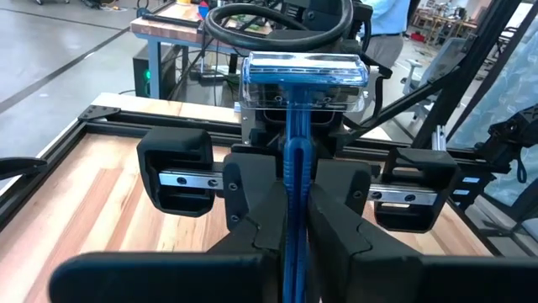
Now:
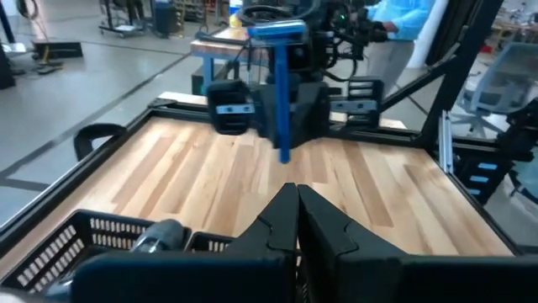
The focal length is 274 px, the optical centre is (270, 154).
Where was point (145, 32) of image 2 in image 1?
[70, 0]
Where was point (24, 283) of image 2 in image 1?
out of view
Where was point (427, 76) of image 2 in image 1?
[426, 89]
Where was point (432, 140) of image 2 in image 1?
hidden
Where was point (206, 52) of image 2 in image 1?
[151, 34]
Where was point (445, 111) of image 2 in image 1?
[439, 126]
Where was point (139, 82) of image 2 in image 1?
[66, 62]
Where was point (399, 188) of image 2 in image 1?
hidden
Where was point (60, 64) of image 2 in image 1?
out of view
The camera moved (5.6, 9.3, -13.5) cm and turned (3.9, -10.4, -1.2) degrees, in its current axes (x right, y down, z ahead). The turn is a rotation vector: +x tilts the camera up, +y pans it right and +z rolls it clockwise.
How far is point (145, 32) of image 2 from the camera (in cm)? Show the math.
In image 1: (70, 0)
Lens distortion: small
With the camera's turn undone = (70, 0) rotated by (-3.9, 10.4, 1.2) degrees = (145, 34)
Disparity in y = 34 − 32 = 2 px, too small to triangulate
Estimated depth ≈ 537.1 cm
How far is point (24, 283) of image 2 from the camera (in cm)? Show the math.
In image 1: out of view, so can't triangulate
Estimated depth ≈ 28.3 cm
